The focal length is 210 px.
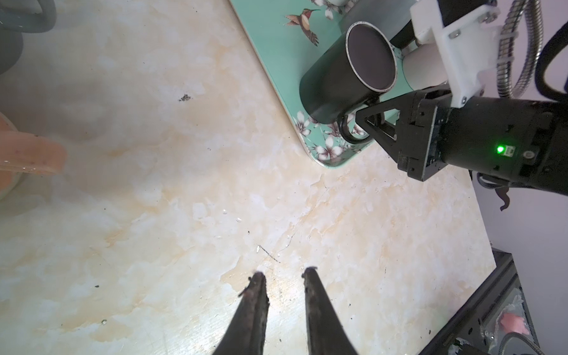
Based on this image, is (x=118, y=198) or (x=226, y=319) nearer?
(x=118, y=198)

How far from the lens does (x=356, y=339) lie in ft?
0.987

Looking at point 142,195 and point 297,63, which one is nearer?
point 142,195

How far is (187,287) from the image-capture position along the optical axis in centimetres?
21.6

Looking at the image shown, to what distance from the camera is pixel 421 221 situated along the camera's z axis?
395 mm

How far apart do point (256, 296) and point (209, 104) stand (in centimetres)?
21.6

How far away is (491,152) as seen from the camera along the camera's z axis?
0.518 feet

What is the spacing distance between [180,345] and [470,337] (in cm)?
47.9

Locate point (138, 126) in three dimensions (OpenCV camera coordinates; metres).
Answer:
(-0.147, -0.049, 0.210)

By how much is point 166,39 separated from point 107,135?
0.384 ft

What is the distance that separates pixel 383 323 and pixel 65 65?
18.71 inches

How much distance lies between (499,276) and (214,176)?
648 millimetres

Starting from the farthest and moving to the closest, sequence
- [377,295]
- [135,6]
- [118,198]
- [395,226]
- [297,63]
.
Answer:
1. [395,226]
2. [377,295]
3. [297,63]
4. [135,6]
5. [118,198]

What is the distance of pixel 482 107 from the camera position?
0.163 metres

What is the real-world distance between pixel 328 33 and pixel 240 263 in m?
0.347

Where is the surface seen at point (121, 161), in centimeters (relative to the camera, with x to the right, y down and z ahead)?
(-15.5, -1.5, 20.2)

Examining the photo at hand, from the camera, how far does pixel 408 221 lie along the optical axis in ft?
1.240

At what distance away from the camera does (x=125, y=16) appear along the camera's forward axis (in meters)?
0.214

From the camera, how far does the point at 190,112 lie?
234 mm

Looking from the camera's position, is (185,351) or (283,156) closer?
(185,351)

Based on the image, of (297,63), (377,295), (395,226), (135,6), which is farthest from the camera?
(395,226)

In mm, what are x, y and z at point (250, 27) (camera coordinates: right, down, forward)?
(-45, -190, 276)

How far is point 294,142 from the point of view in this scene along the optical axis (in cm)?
29.1
